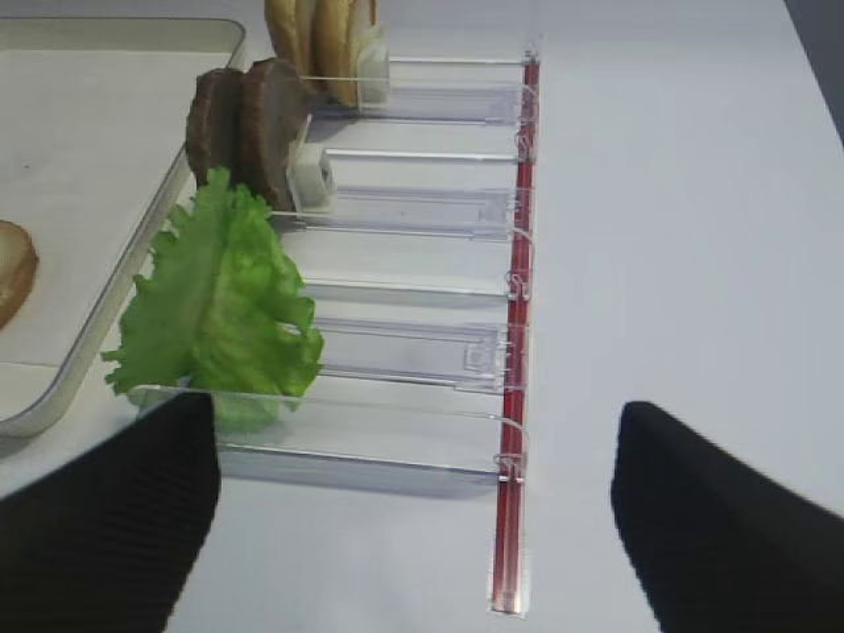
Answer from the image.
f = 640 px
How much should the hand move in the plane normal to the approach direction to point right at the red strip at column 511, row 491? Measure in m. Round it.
0.04m right; 0.12m down

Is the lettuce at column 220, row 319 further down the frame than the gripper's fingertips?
no

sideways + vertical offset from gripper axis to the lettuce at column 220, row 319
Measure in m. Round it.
0.09m left; 0.05m down

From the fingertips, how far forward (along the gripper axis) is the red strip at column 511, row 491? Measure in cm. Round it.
14cm

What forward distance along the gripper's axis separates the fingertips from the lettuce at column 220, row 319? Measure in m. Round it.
0.17m

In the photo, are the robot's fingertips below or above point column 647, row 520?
above

